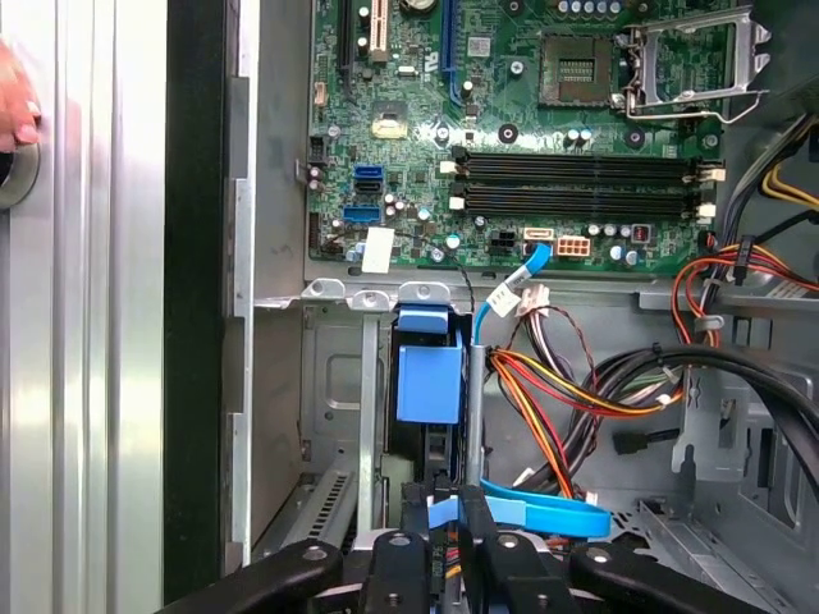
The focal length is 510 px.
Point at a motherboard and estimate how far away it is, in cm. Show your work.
Location: (474, 131)
Edge pixels: (310, 126), (720, 138)
Span in the image = √((720 - 310)² + (138 - 126)²) = 410 px
Real span ≈ 24.4 cm
Distance from the camera = focal length × real span / span in the image = 510 × 24.4 / 410 = 30.4 cm
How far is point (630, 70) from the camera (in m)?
0.29
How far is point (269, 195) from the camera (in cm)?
25.4
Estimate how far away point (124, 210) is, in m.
0.34
